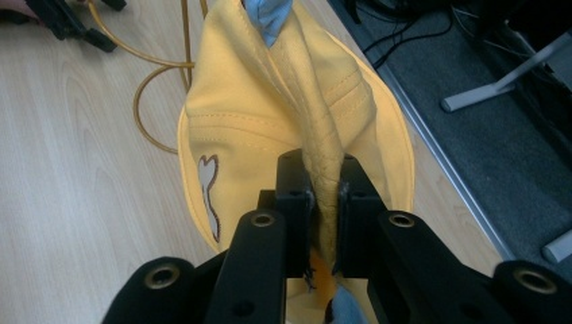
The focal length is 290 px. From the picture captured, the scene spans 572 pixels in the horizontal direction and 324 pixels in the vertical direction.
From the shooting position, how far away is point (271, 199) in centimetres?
8.8

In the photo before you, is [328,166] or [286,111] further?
[286,111]

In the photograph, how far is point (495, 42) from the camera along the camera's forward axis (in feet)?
5.547

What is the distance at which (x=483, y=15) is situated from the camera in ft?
4.686

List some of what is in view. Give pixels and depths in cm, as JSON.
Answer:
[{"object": "yellow hat", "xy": [256, 115], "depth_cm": 12.3}]

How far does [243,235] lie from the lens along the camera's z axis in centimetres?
6.6

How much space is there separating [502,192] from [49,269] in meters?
1.571

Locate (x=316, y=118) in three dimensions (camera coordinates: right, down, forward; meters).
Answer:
(0.010, -0.014, 0.093)

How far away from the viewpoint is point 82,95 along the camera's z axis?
404 mm

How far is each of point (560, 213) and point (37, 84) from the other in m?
1.868

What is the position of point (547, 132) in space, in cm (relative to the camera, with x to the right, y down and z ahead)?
(135.9, -14.9, 151.3)

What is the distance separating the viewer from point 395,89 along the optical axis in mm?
1393

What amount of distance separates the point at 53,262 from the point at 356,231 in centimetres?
37.8

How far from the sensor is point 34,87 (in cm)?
39.3

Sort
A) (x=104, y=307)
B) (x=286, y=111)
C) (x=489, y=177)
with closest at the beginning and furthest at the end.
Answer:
(x=286, y=111), (x=104, y=307), (x=489, y=177)

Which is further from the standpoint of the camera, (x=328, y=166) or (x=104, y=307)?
(x=104, y=307)

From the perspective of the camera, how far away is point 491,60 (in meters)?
1.645

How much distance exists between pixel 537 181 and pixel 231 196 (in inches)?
68.20
